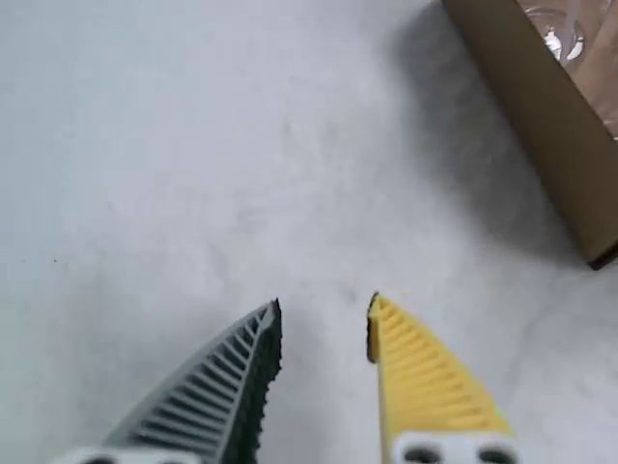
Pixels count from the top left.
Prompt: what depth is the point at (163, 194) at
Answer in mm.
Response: approximately 237 millimetres

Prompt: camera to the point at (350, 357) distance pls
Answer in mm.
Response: approximately 182 millimetres

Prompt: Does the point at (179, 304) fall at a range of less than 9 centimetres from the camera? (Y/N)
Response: N

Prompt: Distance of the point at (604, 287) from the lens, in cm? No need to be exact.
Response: approximately 17 centimetres

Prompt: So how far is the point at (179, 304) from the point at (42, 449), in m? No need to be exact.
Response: approximately 0.09 metres

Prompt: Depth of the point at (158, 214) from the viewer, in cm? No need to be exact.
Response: approximately 23 centimetres

